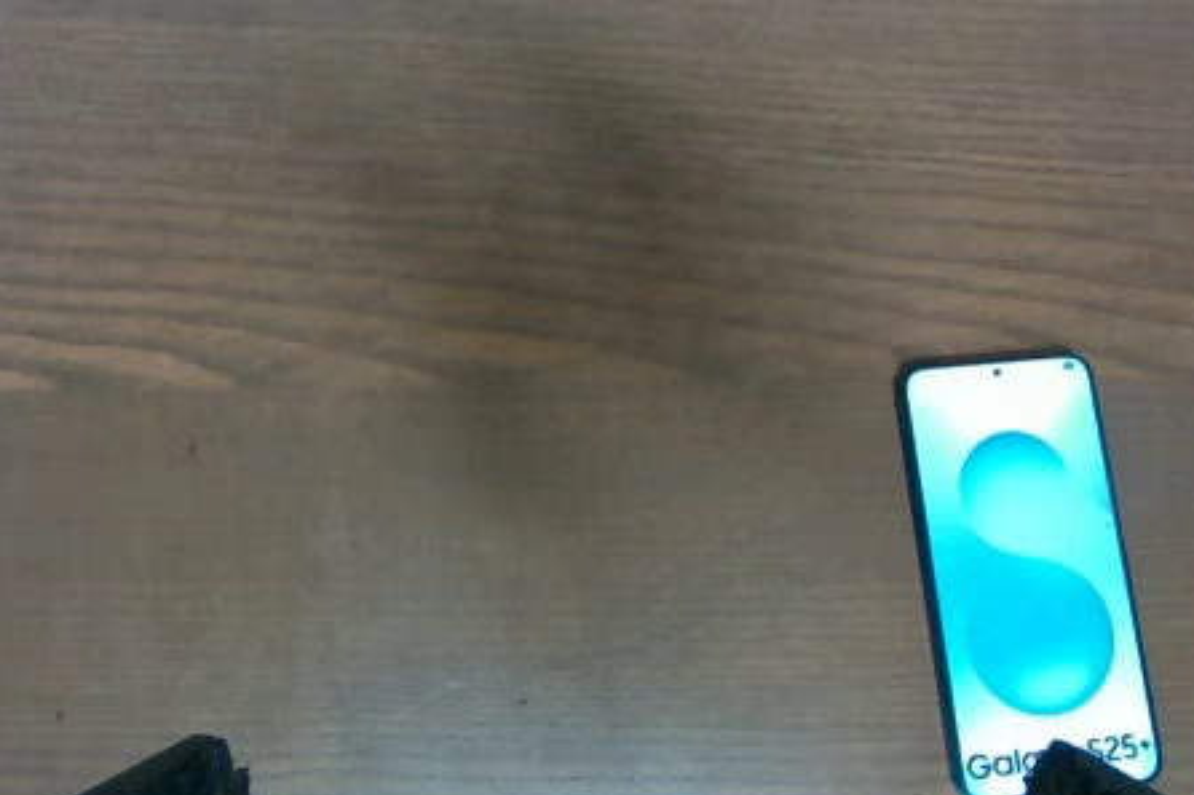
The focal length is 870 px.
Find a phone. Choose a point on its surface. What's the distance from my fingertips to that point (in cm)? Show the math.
Where the fingertips would meet: pixel (631, 790), depth ≈ 9.5 cm
Phone: pixel (1013, 496), depth ≈ 31.5 cm
Forward = object depth − fingertip depth = 31.5 − 9.5 = 22.0 cm
Right of the fingertips ≈ 13.6 cm
Down from the fingertips ≈ -2.9 cm
Straight-line distance = √(forward² + right² + down²) = √(22.0² + 13.6² + (-2.9)²) = 26.0 cm
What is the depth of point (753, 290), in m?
0.328
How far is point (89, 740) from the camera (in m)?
0.282
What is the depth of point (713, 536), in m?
0.312
